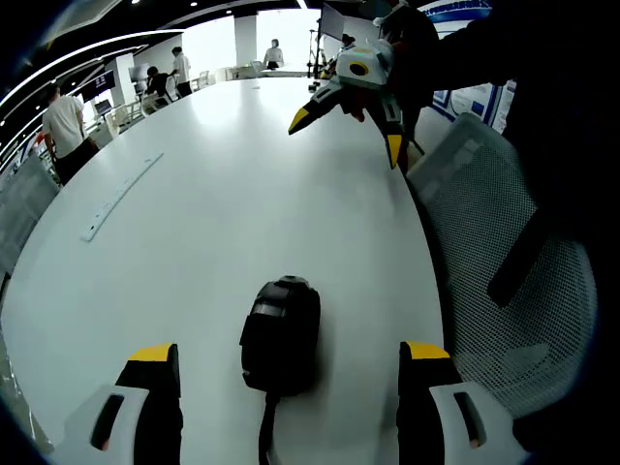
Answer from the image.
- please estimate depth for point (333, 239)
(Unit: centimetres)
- 25.3 cm
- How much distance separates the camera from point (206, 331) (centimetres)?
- 18.3 cm
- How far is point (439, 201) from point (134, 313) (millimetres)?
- 493 mm
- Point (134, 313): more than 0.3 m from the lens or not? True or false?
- false
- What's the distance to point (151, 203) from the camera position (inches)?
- 11.9 in
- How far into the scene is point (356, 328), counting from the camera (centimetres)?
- 18.8 cm
